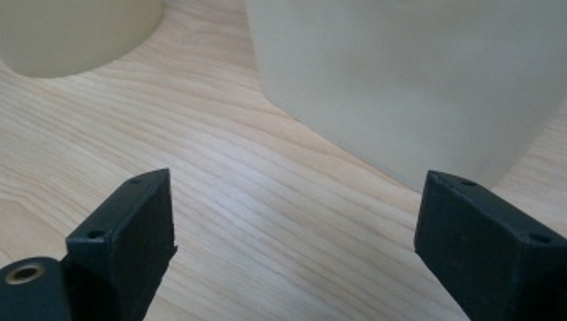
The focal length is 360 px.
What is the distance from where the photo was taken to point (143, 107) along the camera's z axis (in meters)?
0.225

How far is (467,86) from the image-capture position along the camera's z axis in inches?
4.79

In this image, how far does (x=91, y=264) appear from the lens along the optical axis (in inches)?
2.49

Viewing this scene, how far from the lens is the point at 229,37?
267 mm

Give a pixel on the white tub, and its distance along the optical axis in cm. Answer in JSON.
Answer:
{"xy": [422, 69], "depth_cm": 12.8}

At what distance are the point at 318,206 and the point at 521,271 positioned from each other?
0.350 ft

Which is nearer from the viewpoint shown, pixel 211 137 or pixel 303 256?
pixel 303 256

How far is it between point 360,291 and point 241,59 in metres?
0.171

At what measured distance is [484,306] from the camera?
3.00 inches

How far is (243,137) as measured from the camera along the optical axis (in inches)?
7.98

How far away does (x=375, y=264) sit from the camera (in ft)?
0.498

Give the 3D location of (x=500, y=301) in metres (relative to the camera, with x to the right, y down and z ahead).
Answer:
(0.042, 0.027, 0.072)

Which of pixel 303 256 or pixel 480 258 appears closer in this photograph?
pixel 480 258

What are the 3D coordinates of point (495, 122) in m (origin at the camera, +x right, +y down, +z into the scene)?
(0.071, -0.012, 0.128)

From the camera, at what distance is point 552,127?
0.193 meters

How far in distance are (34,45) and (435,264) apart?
268 millimetres

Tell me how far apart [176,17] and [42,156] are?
0.503 feet

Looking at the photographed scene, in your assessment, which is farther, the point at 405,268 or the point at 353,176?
the point at 353,176
